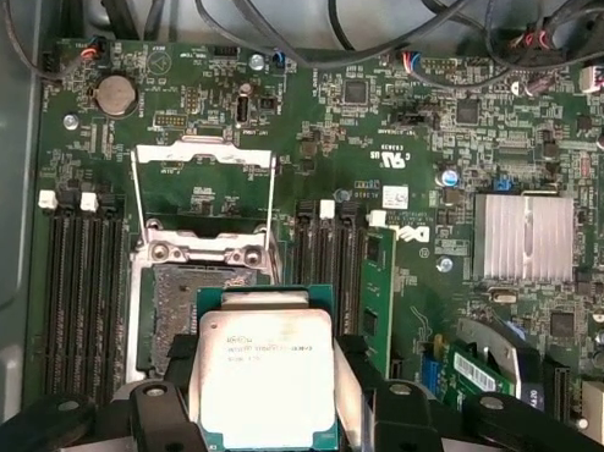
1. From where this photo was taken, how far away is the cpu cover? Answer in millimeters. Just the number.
248
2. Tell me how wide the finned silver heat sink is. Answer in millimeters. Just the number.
46
